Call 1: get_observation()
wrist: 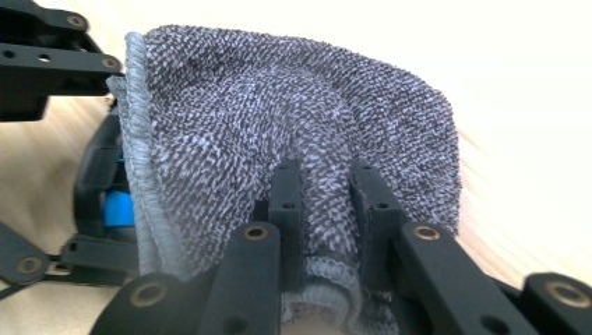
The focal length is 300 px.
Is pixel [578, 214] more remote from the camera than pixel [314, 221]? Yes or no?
Yes.
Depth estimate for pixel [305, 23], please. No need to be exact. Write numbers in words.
Twenty-two centimetres.
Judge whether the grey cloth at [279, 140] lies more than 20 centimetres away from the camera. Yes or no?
No.
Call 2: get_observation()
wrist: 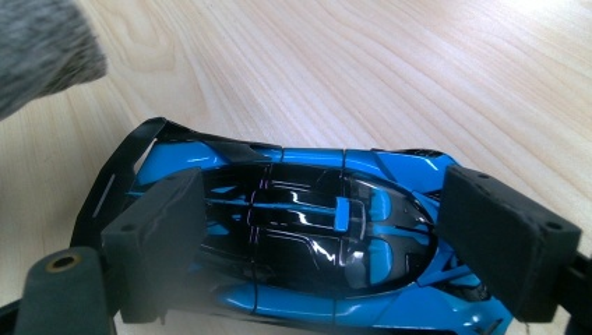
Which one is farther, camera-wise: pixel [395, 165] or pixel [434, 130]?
Pixel [434, 130].
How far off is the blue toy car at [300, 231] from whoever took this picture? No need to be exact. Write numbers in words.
Nine centimetres.
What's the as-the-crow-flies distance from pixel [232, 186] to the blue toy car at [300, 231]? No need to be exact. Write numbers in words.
Three centimetres.
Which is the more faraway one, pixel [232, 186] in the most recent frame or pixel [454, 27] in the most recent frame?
Pixel [454, 27] in the most recent frame.
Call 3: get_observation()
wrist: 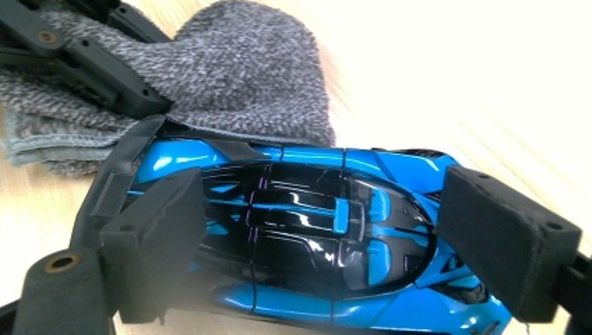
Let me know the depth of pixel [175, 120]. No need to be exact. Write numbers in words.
Twelve centimetres.
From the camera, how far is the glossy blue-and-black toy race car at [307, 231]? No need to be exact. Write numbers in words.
Nine centimetres.
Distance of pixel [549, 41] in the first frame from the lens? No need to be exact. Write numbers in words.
Twenty-one centimetres.
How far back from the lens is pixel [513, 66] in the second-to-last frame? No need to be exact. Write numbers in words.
Sixteen centimetres.
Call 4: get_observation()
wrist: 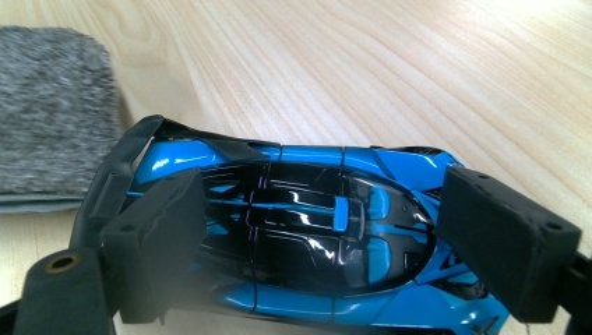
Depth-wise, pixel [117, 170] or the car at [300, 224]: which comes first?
The car at [300, 224].
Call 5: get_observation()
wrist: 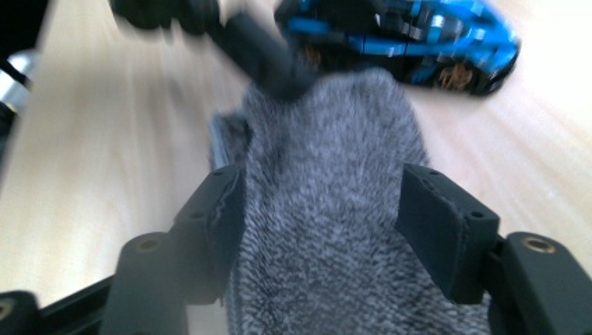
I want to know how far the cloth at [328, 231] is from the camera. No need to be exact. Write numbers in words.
Twelve centimetres.
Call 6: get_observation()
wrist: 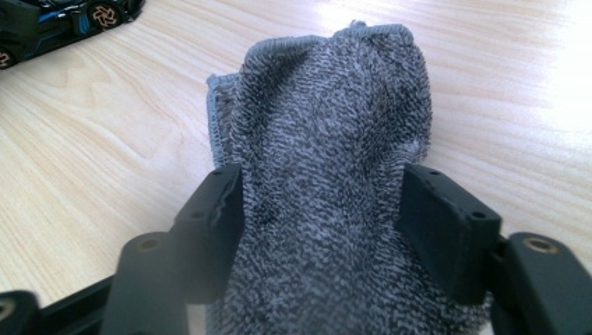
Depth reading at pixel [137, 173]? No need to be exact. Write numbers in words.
Seventeen centimetres.
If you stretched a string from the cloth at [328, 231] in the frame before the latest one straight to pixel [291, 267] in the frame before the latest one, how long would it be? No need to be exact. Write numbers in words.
Two centimetres.
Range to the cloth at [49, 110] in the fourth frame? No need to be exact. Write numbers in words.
Twelve centimetres.
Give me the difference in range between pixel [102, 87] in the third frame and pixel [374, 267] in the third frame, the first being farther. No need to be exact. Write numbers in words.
Three centimetres.
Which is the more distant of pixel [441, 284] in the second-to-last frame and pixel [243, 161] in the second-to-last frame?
Pixel [243, 161] in the second-to-last frame.
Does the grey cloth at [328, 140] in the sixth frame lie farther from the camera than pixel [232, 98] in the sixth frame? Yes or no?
No.
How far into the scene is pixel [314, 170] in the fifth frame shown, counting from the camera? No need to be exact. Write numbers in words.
Fifteen centimetres.
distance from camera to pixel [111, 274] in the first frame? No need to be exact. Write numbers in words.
Eleven centimetres.
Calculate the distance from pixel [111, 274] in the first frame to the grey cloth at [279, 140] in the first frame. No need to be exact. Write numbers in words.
Eight centimetres.
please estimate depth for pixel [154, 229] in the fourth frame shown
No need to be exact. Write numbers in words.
Six centimetres.
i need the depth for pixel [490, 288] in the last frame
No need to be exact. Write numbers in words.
Seven centimetres.
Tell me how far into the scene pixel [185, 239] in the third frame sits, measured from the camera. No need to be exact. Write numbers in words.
Seven centimetres.
